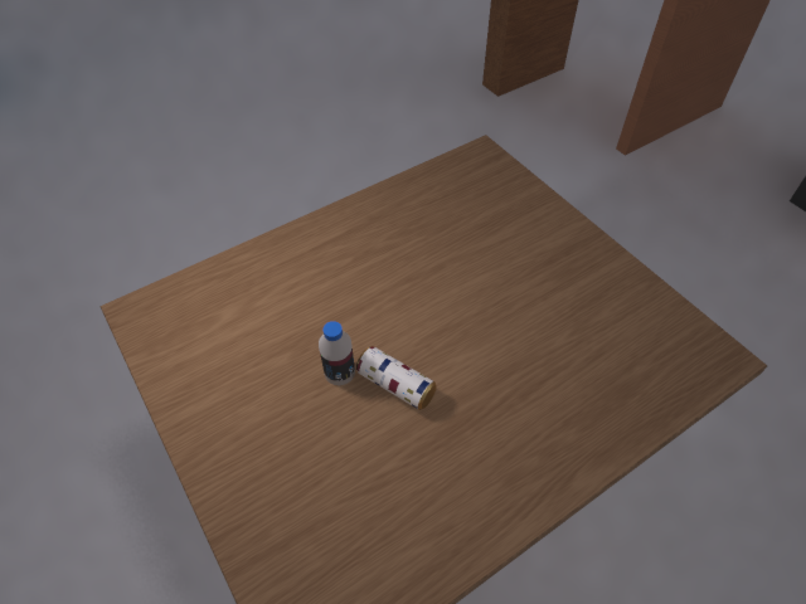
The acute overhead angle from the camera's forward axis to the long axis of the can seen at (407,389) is 55 deg.
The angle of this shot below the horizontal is 52 deg.
